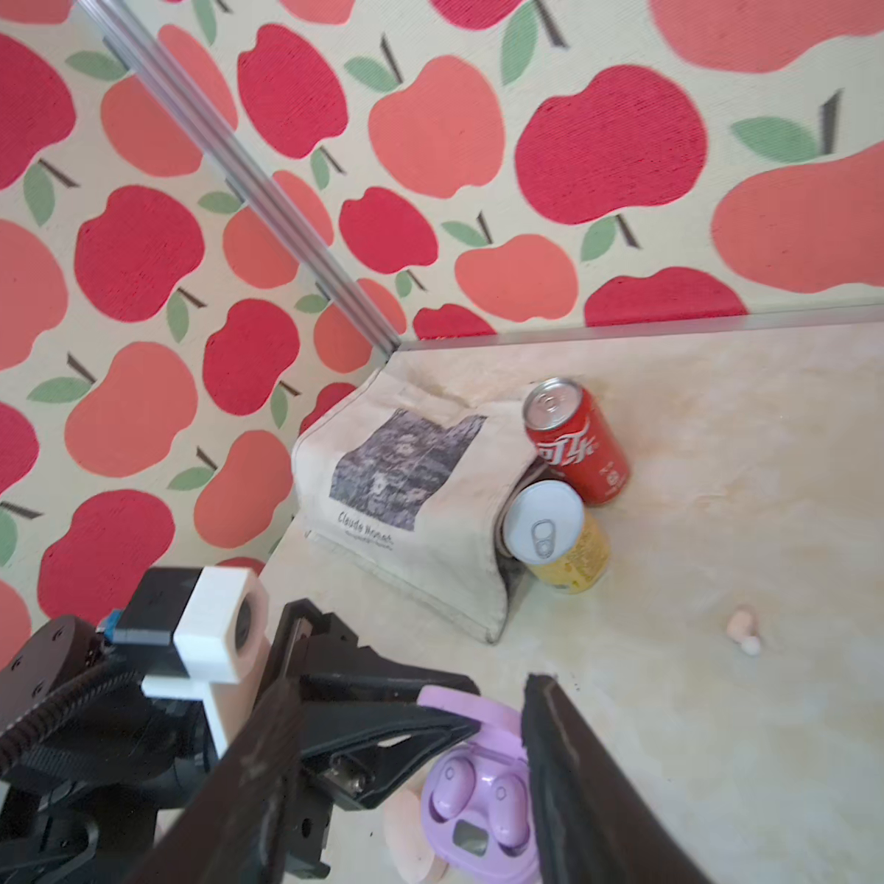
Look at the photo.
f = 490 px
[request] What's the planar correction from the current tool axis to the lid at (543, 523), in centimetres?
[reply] Right: 11.7 centimeters and down: 17.7 centimeters
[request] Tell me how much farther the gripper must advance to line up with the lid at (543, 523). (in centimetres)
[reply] 29.1 centimeters
